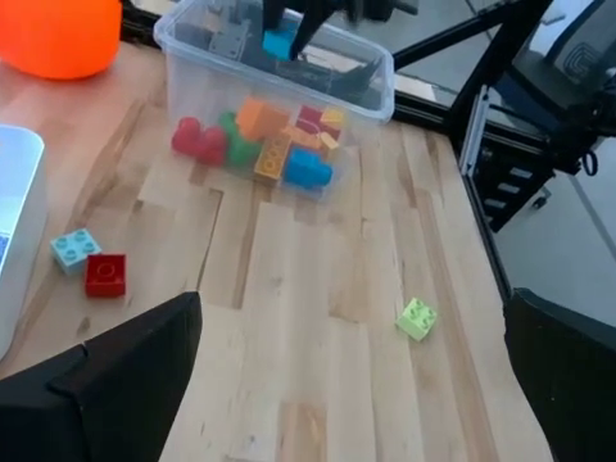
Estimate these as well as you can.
**distance left right from fingers to the lime brick @ [417, 318]?**
From here, 100 mm right.

**distance left right from fingers to the orange brick @ [272, 158]?**
From here, 59 mm left.

**Along the line the hand is pointing, how far ahead of the fingertips does the orange brick @ [272, 158] lie?**
Estimated 411 mm.

**From the end effector's own viewpoint, up or down to point at the lime brick @ [417, 318]?**
I'd say down.

**How far forward of the tool tip is the lime brick @ [417, 318], along the tool axis?**
Approx. 283 mm.

